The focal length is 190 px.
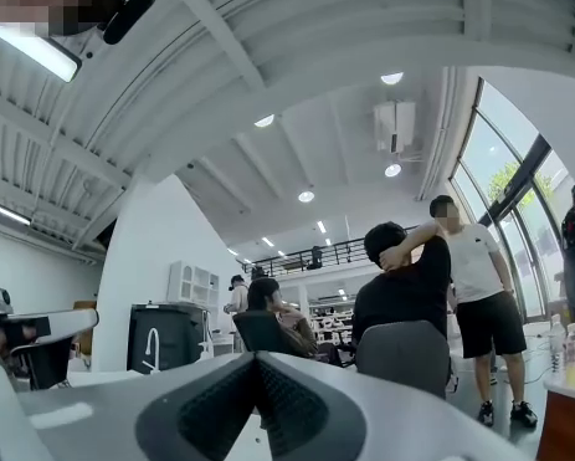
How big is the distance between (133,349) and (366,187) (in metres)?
7.106

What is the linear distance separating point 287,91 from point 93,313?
1.565 m

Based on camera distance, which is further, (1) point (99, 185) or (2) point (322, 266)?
(2) point (322, 266)

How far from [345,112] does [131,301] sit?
5552mm

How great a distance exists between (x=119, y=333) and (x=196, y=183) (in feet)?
18.876

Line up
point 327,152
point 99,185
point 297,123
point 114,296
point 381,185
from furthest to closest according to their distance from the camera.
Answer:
point 381,185 → point 327,152 → point 297,123 → point 99,185 → point 114,296

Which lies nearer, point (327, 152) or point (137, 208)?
point (137, 208)

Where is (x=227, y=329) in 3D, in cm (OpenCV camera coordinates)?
(-106.2, 181.6, 297.0)

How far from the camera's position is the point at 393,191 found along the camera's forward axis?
6.229 m

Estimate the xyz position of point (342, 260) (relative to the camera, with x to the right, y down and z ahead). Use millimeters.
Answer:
(1926, 1008, 6449)

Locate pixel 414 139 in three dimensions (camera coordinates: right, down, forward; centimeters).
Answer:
(350.7, -254.3, 462.7)

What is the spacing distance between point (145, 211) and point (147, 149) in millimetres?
670

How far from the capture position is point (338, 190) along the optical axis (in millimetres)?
6572

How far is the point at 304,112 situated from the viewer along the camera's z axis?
448.5 centimetres

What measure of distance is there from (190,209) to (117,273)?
7.877ft

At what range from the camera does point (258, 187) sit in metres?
6.518

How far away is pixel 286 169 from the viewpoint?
5.983 meters

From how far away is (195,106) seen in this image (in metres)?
1.345

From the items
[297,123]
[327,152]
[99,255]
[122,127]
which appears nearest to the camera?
[122,127]

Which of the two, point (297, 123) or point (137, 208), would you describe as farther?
point (297, 123)

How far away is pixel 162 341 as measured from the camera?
3.290 ft

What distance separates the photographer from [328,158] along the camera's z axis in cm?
563.7

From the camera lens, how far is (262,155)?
5.564 m
